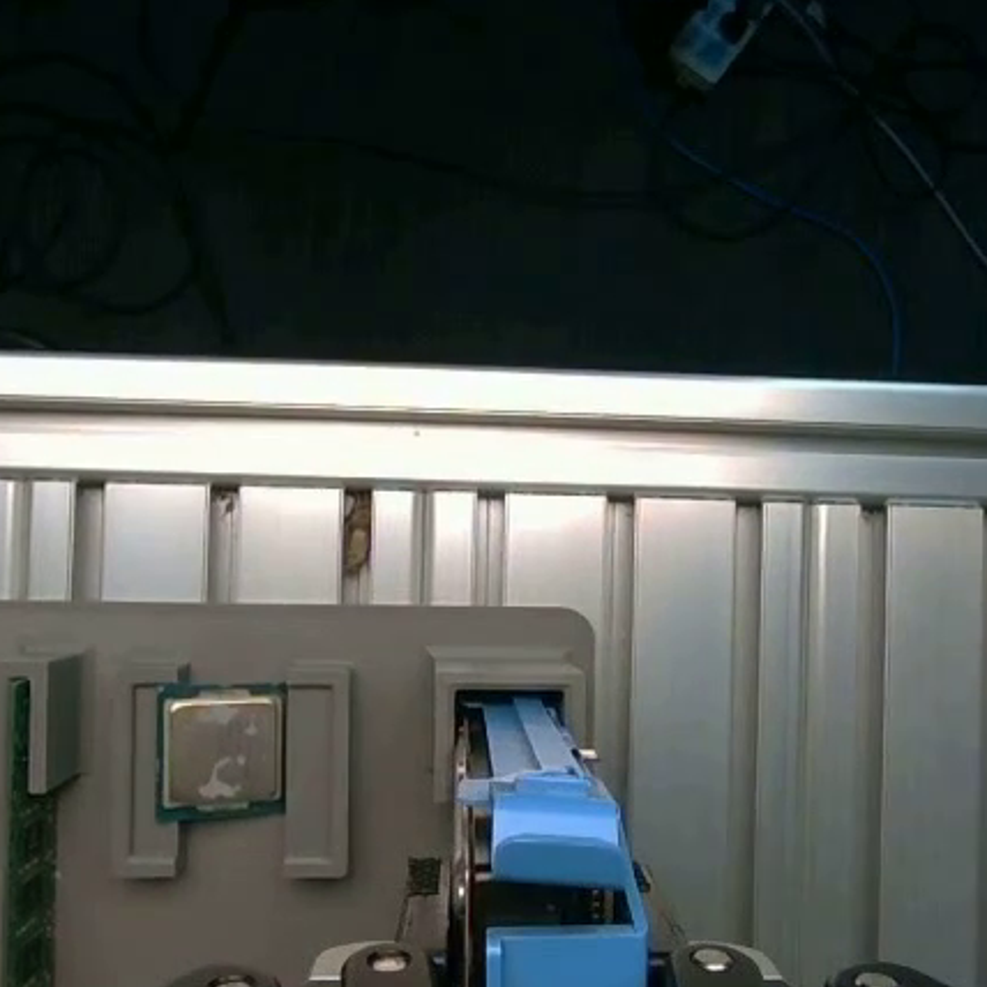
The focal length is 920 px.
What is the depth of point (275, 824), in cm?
26.4
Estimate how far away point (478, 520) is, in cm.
28.0
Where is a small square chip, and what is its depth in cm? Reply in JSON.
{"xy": [217, 729], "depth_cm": 25.5}
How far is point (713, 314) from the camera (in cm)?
113.8
